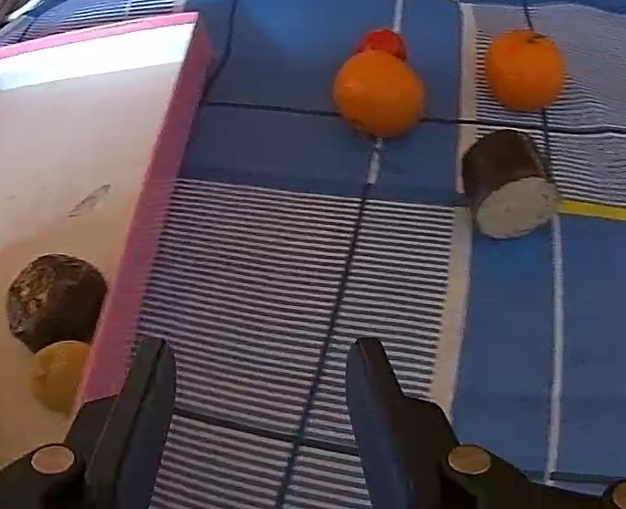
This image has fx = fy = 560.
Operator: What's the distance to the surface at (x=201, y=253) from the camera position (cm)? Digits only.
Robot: 21.7
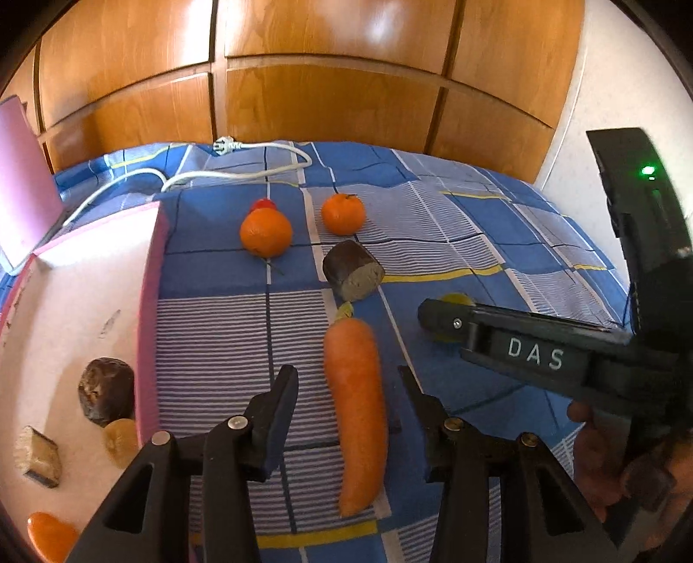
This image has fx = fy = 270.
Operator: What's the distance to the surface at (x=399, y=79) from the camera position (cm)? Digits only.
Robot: 31.8
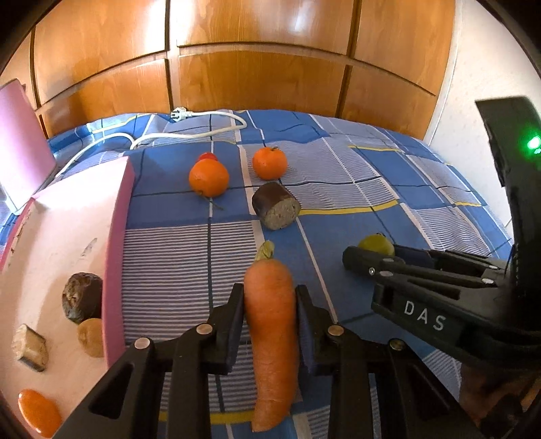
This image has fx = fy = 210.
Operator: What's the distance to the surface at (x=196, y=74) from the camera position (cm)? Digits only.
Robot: 29.8
